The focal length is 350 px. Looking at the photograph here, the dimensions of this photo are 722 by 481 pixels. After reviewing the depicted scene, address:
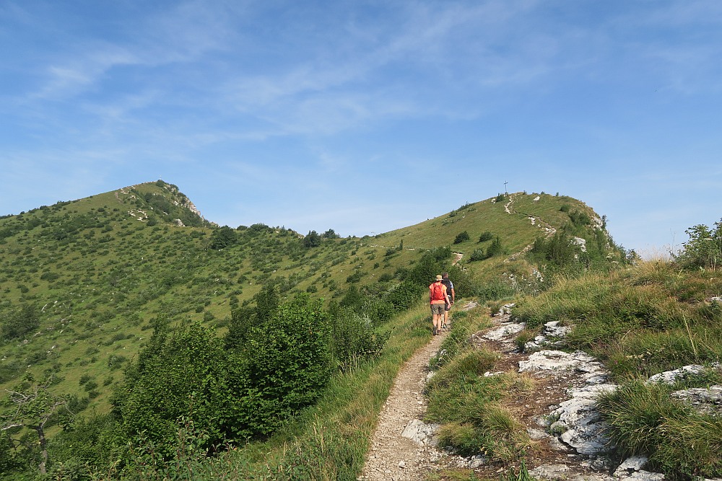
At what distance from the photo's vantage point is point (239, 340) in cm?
2727

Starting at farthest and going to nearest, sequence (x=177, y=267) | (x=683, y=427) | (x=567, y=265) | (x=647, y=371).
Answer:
(x=177, y=267) → (x=567, y=265) → (x=647, y=371) → (x=683, y=427)

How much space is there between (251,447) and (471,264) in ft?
90.1

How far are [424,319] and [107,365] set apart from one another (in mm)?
46605

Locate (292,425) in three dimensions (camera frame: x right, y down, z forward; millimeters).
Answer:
(-1694, 4590, 8609)

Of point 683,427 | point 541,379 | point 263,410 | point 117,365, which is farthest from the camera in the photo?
point 117,365

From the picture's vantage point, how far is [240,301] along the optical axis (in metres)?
54.8

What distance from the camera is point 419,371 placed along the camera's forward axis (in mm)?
8758

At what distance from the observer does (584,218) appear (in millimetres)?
39344

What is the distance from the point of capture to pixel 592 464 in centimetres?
390

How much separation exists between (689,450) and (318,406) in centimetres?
702

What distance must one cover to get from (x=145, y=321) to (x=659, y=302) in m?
64.7

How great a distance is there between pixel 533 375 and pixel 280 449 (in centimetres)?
544

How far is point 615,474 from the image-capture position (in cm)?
359

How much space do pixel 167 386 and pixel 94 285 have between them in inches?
2871

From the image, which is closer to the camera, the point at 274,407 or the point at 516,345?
the point at 516,345

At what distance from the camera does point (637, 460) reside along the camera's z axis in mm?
3582

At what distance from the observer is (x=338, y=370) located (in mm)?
10352

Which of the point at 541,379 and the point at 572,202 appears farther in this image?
the point at 572,202

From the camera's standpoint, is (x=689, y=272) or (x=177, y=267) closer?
(x=689, y=272)

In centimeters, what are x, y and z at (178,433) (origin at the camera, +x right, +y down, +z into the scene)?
(-301, 319, 572)

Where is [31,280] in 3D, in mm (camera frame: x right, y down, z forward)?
(-65893, 7939, 69312)

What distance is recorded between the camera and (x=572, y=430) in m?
4.44
